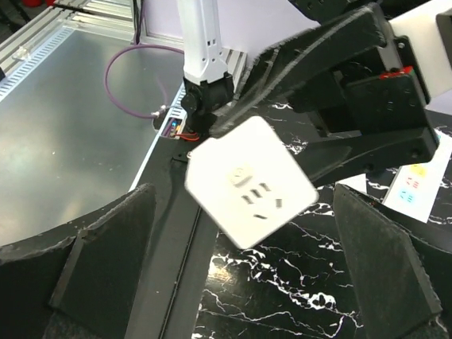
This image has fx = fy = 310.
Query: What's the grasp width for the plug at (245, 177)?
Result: The width across the plug at (245, 177) works out to 2.3 inches.
